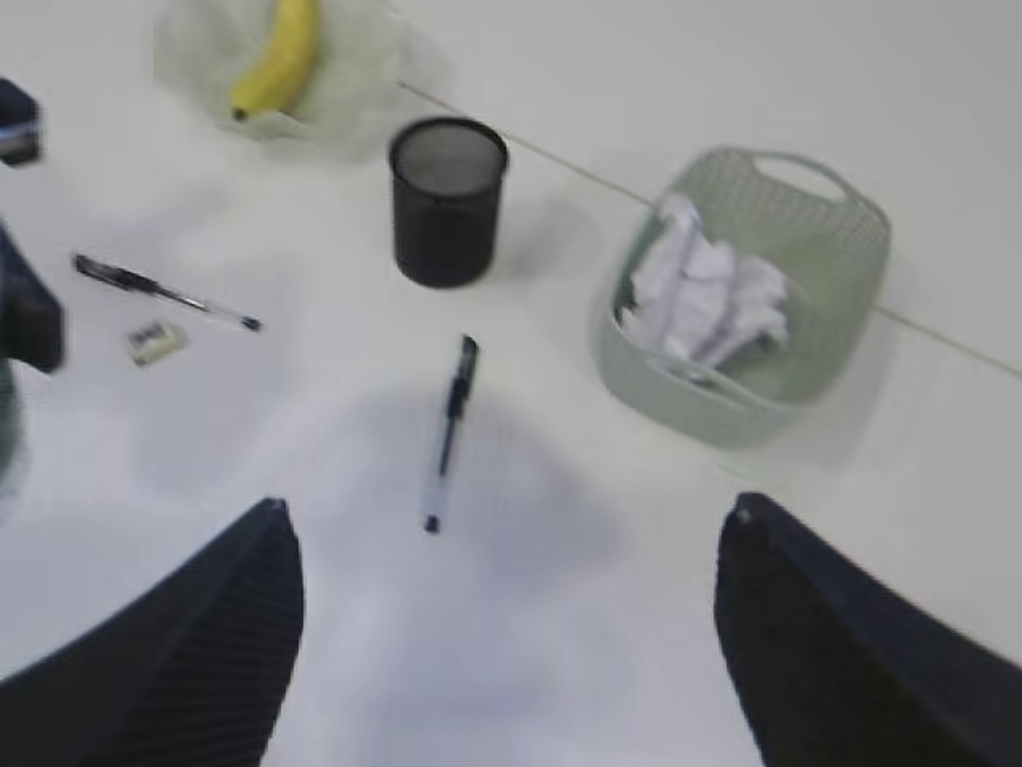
Relative position in the image: is the basket at (831, 240) right or left of the holder at (447, 200)? Answer: right
In the photo, does the basket at (831, 240) lie right or left of the plate at (360, 79)? Answer: right
With fingers that open to 0.14 m, is the holder at (447, 200) narrow enough for the gripper to close around it? Yes or no? Answer: yes
Tell me if the plate at (360, 79) is up or down from the basket at (831, 240) in this photo. Answer: up
Which direction on screen, down or up, brings the holder at (447, 200) to the plate at (360, 79)? Answer: up
